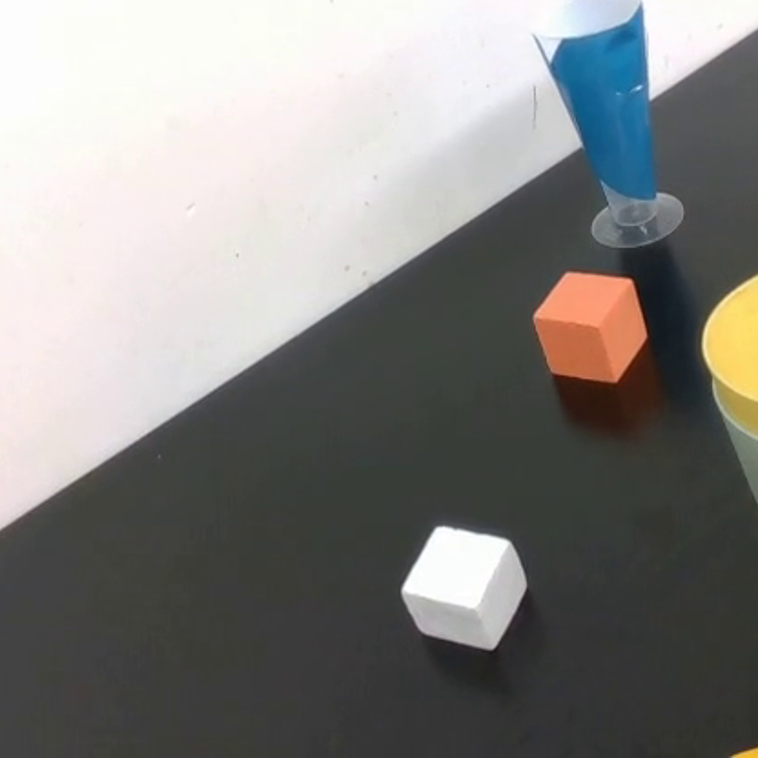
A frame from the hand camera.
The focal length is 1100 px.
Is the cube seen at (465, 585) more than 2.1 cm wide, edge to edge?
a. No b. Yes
b
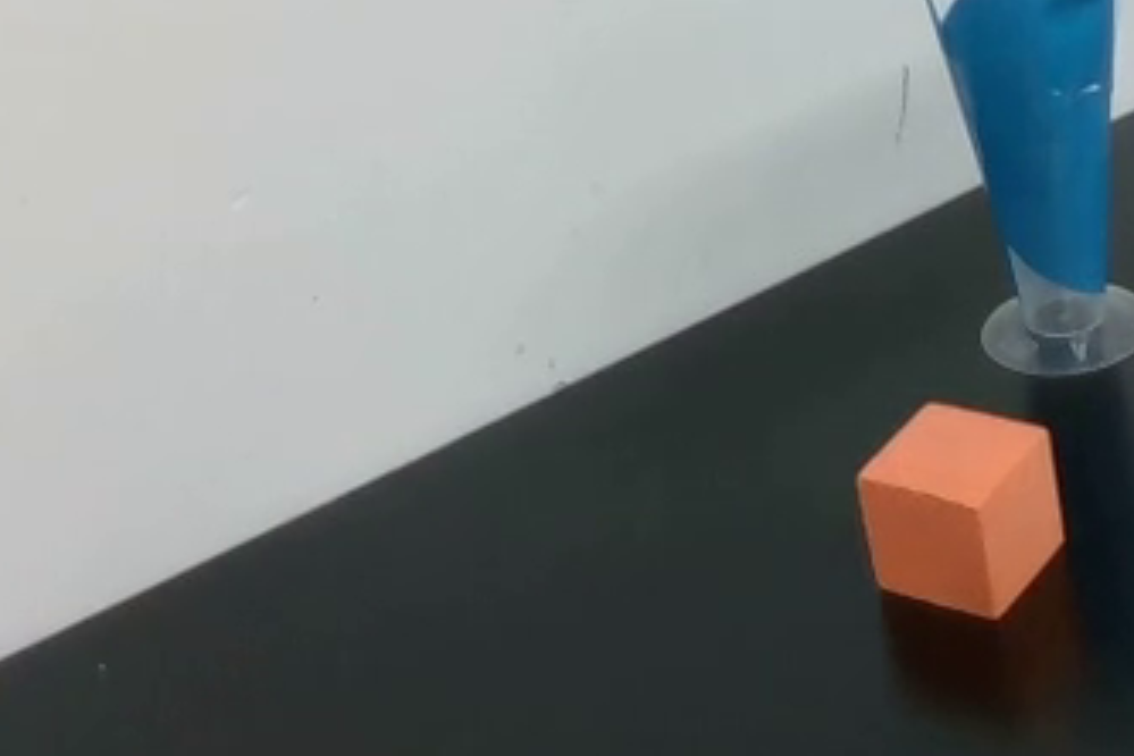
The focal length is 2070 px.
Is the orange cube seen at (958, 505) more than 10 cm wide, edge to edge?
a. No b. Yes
a
